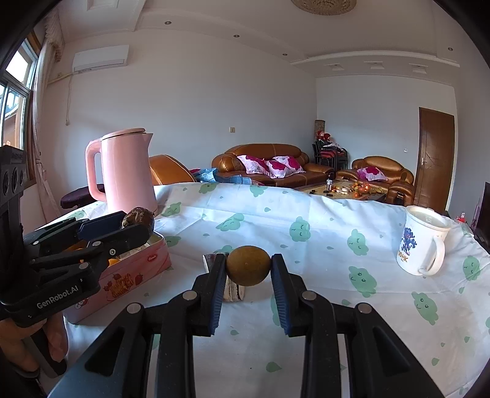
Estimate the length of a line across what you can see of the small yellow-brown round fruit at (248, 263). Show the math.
Physical span ≈ 2.5 cm
Opposite edges: (248, 245), (248, 286)
Apparent span = 286 - 245 = 41 px
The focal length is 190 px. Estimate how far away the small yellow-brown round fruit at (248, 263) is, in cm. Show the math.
Depth = focal length · physical span / apparent span = 190 · 2.5 / 41 = 11.6 cm
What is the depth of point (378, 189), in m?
2.01
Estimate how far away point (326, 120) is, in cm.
392.6
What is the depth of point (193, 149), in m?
2.56
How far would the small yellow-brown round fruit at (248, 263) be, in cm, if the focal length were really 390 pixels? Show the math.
Depth = focal length · physical span / apparent span = 390 · 2.5 / 41 = 23.8 cm
